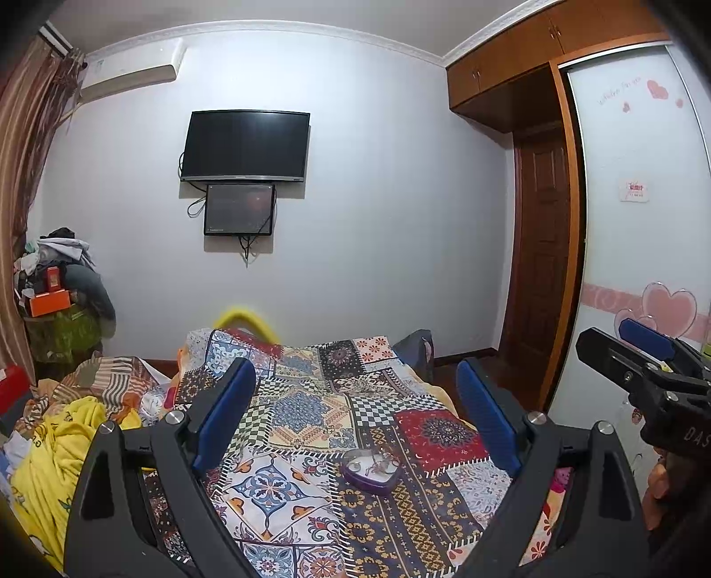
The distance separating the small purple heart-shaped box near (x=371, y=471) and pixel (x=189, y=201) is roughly 5.1ft.
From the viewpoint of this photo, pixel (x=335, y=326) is 5.6ft away.
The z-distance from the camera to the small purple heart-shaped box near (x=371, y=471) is 1.2ft.
